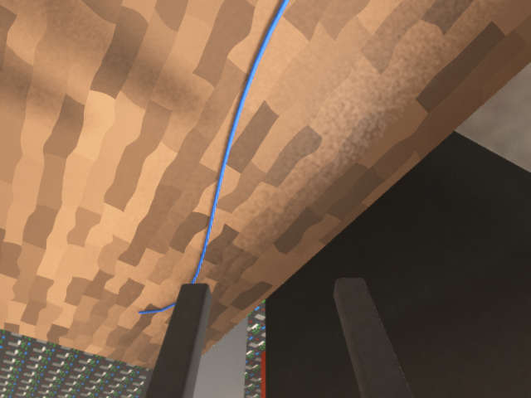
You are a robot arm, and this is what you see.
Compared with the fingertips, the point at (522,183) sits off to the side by 28.9cm to the right.
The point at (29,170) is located 21.6cm from the end effector's fingertips.
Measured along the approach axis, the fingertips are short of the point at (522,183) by 17.2cm.
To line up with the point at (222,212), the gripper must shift left.
